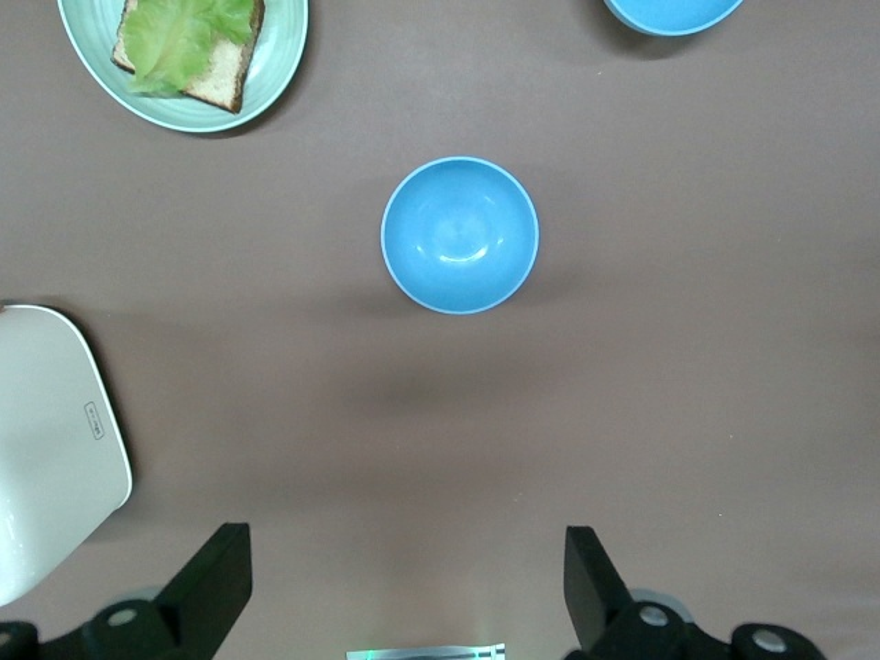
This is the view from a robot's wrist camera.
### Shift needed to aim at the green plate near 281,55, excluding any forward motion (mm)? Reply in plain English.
The offset is 129 millimeters left and 274 millimeters up.

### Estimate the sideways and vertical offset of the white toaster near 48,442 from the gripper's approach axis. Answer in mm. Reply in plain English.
In gripper coordinates, pointing the fingers straight at the white toaster near 48,442 calls for a shift of 323 millimeters left and 52 millimeters down.

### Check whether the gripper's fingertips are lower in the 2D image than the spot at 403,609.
No.

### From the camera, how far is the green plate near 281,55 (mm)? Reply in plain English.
It's roughly 448 millimeters from the lens.

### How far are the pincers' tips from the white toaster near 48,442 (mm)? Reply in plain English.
About 429 millimeters from the white toaster near 48,442.

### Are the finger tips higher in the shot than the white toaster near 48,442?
No.

